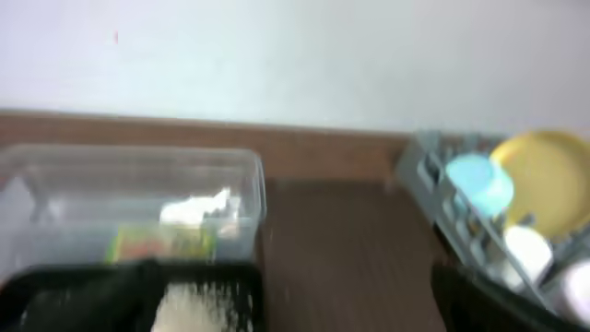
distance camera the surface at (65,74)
roughly 56.9 cm
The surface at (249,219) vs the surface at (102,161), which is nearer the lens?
the surface at (249,219)
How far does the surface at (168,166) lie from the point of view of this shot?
roughly 43.2 cm
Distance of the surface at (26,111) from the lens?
roughly 60.6 cm
